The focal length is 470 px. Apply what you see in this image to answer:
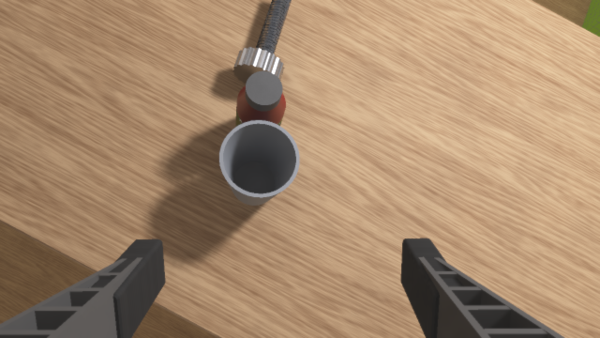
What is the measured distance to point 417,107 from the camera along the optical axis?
20.15 inches

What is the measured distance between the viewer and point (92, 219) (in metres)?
0.432

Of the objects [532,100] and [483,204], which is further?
[532,100]

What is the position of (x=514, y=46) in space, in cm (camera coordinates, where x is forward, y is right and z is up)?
(55.2, 25.1, 14.3)

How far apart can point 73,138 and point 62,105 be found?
0.036 meters

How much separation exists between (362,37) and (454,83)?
115 mm

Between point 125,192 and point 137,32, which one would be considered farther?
point 137,32

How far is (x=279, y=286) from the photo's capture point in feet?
1.447

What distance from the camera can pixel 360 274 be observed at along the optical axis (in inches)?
17.93

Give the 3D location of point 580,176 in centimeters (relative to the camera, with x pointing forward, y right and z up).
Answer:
(52.0, 31.0, -0.8)

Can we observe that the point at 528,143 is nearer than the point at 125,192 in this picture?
No

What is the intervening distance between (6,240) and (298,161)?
3.512 feet

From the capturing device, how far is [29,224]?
0.423 m

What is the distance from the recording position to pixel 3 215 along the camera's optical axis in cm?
42.2

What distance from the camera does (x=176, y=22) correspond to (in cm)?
49.6

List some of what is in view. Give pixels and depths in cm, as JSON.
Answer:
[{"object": "bolt", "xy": [265, 45], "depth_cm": 46.8}, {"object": "bottle", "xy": [261, 99], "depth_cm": 37.8}, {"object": "cup", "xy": [259, 161], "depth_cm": 46.1}]

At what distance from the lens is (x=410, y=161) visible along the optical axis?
49.4 centimetres

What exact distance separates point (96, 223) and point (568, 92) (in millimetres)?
529
